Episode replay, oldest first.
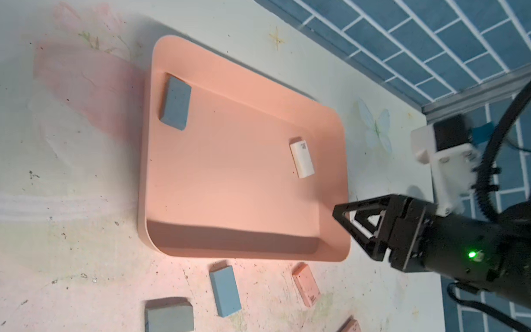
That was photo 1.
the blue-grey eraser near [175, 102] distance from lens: 291 mm.
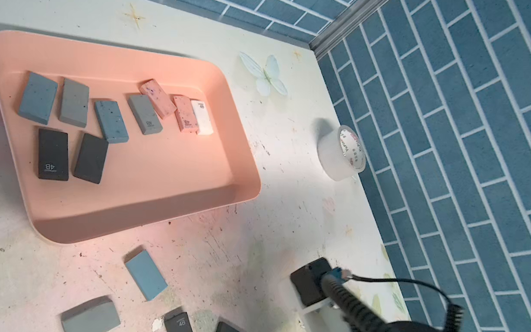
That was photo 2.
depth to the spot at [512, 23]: 610 mm.
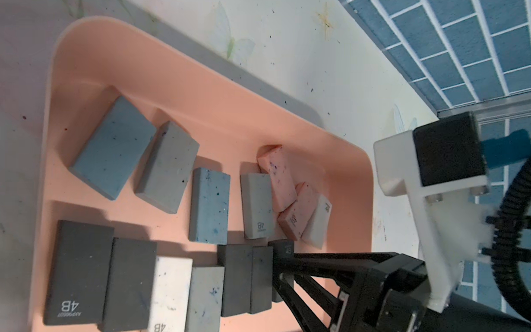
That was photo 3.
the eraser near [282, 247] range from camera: 225 mm.
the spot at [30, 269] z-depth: 110 mm.
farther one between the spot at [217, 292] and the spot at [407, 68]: The spot at [407, 68].
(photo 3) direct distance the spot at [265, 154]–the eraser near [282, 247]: 68 mm.
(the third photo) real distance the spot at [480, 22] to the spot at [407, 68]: 111 mm.
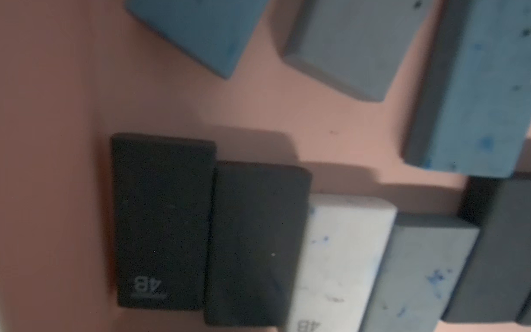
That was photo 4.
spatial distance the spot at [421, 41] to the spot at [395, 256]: 51 mm.
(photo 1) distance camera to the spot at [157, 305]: 237 mm.
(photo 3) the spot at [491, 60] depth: 555 mm.
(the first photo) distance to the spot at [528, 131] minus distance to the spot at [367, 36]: 101 mm.
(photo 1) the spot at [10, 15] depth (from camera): 217 mm.
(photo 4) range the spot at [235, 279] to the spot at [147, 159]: 38 mm.
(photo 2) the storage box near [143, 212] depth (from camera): 301 mm.
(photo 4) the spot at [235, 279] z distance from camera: 76 mm.
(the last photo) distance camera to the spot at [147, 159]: 66 mm.
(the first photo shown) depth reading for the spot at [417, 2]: 511 mm.
